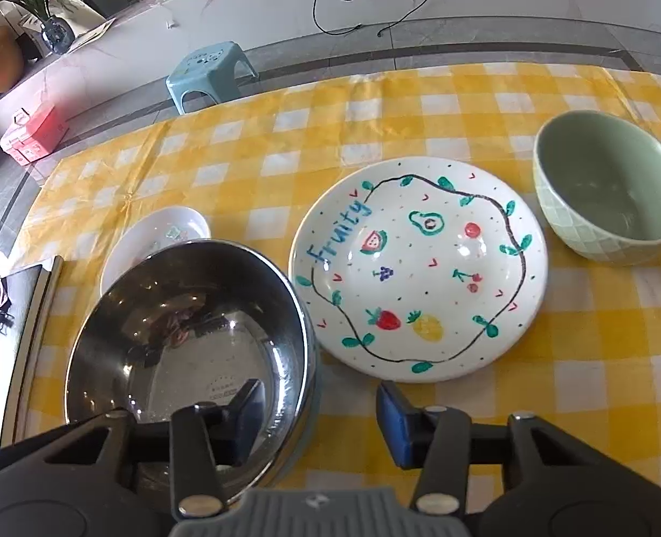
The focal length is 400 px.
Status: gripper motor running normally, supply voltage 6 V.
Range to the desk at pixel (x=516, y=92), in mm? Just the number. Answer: 290
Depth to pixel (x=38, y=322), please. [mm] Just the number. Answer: 275
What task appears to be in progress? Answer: Handling or arranging tableware.
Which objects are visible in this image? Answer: The image shows a metal bowl, a painted white plate, a small white dish, a green bowl, a checked tablecloth, a blue stool, a pink object and a black gripper.
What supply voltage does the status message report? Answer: 6 V.
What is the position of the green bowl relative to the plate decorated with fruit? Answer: The green bowl is to the right of the plate decorated with fruit.
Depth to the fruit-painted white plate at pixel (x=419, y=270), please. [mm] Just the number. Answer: 222
